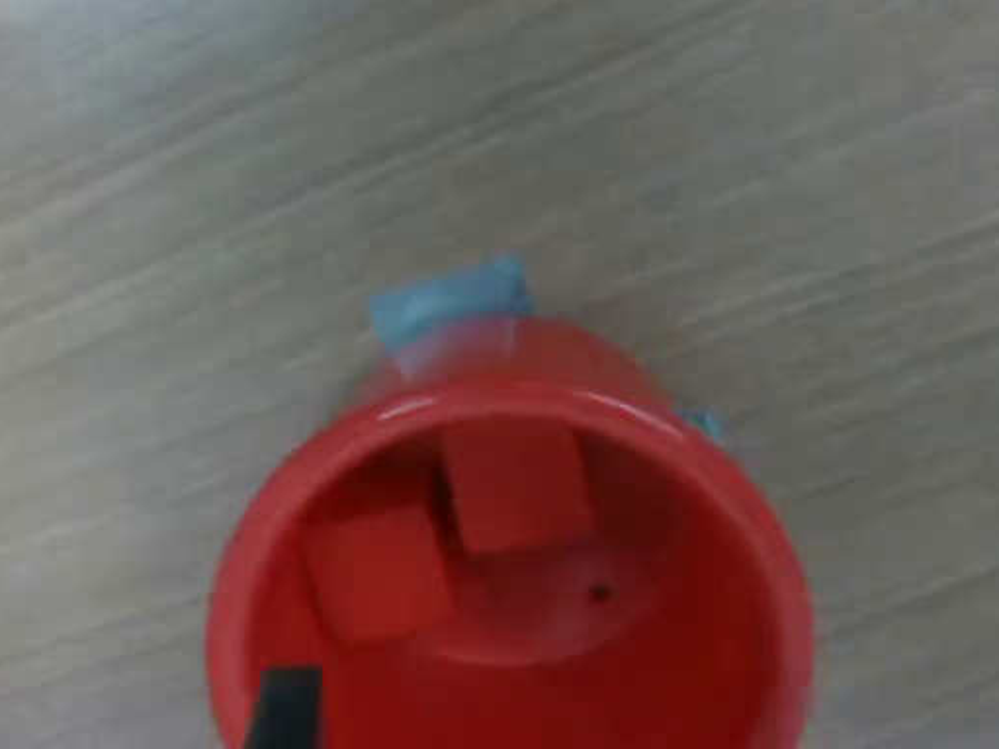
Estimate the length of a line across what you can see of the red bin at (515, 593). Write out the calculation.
Real span ≈ 8.5 cm
Edge pixels: (235, 532), (782, 532)
Apparent span = 782 − 235 = 547 px
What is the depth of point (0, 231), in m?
0.26
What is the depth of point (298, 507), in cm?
18.9
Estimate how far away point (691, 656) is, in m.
0.23
